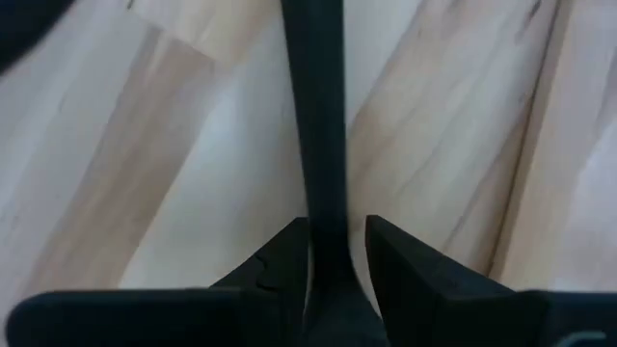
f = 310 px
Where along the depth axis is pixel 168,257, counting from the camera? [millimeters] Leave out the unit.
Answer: 109
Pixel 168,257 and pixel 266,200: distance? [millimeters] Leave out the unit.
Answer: 40
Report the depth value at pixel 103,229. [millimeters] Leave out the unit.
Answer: 105
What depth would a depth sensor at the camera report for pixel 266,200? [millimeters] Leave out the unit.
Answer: 109
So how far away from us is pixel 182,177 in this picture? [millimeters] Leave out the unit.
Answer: 106
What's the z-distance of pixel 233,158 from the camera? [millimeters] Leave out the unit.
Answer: 107
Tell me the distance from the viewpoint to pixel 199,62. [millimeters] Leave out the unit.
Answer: 102
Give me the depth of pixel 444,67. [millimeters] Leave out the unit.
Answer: 110
